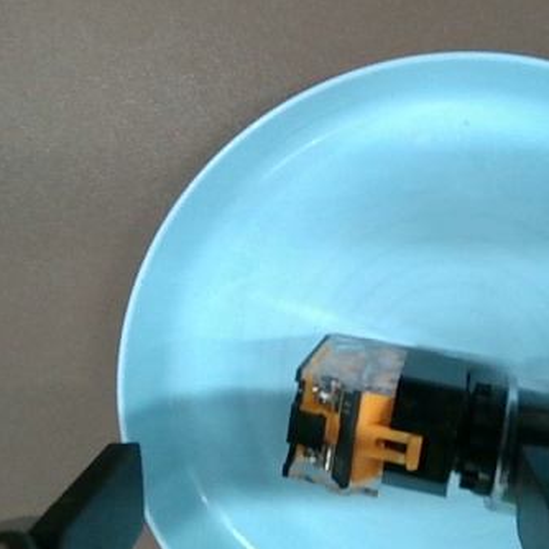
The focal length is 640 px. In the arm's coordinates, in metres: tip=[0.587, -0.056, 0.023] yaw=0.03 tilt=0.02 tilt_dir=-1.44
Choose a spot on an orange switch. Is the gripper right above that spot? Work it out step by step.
Orange switch: at (418, 418)
Spot straight below the gripper: (330, 481)
Error right in the image ≈ 0.023 m
Error up in the image ≈ 0.019 m
Image right, in the arm's axes = (cos(yaw), sin(yaw)) = (cos(0.03), sin(0.03)) = (1.000, 0.030)
Image up, in the arm's axes = (-sin(yaw), cos(yaw)) = (-0.030, 1.000)
Move = error right * image right + error up * image up = 0.023 * (1.000, 0.030) + 0.019 * (-0.030, 1.000) = (0.022, 0.020) m
Target = tip + move = (0.587, -0.056) + (0.022, 0.020) = (0.609, -0.036) m
Length of the move = sqrt(0.022^2 + 0.020^2) = 0.030 m
Lined up (within 0.02 m)? 0.030 >= 0.02, so no
